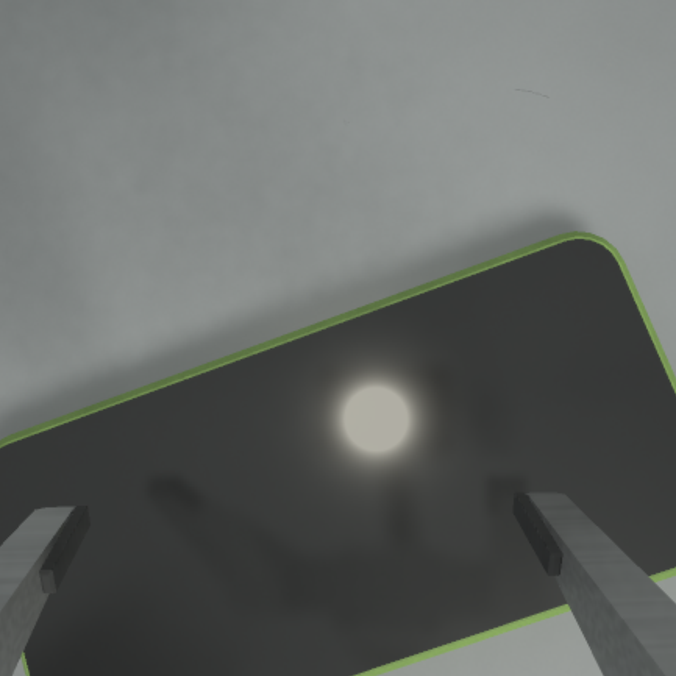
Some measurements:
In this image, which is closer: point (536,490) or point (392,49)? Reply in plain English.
Point (536,490), by the look of it.
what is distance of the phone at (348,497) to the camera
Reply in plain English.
I'd estimate 12.4 cm.
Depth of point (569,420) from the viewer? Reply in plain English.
Point (569,420) sits about 12.3 cm away.
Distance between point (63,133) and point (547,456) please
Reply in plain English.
~13.1 cm
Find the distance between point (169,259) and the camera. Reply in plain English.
Roughly 14.1 cm from the viewpoint.
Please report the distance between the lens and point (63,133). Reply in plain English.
Its depth is about 14.6 cm.
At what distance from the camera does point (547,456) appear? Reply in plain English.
Close to 12.2 cm.
